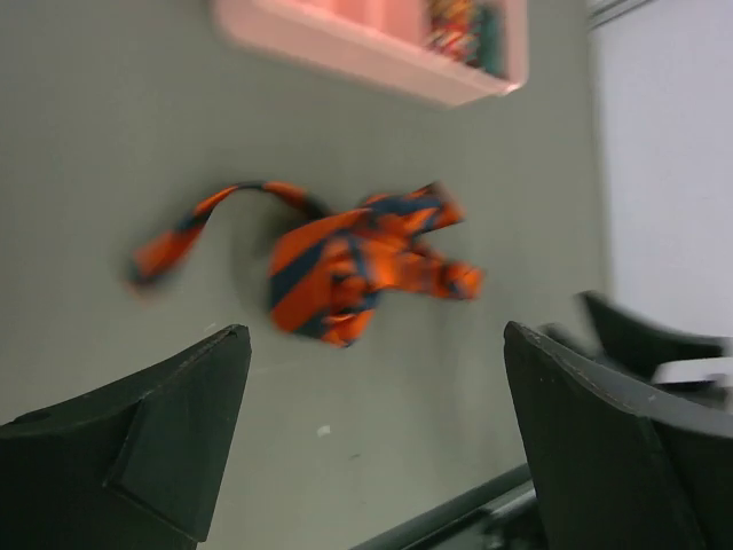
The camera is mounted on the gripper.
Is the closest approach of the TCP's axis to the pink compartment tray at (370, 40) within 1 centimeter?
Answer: no
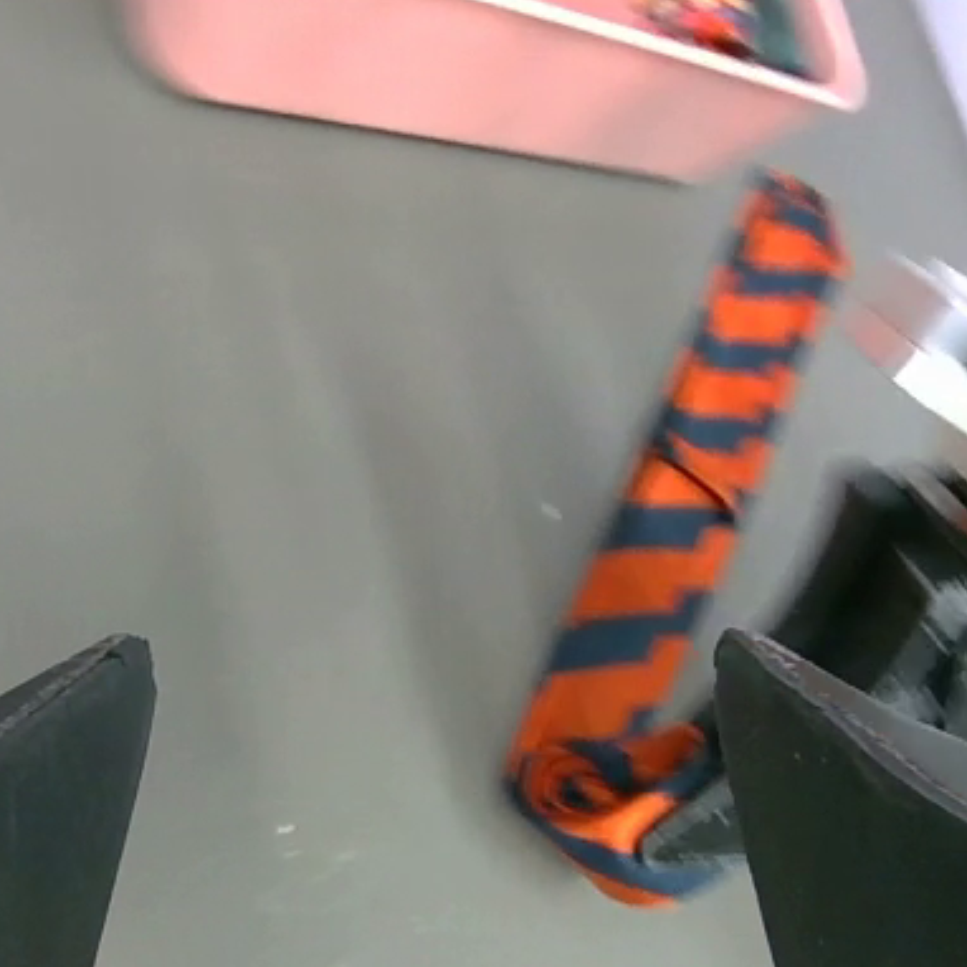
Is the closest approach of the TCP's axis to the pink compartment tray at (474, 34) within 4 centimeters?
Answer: yes
